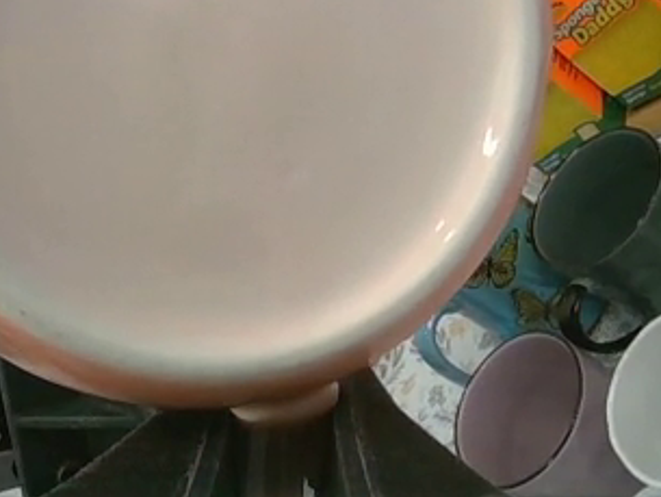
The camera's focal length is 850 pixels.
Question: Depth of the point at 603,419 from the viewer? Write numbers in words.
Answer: forty-two centimetres

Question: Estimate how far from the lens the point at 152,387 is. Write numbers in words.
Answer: nine centimetres

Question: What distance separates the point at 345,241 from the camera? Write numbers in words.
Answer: nine centimetres

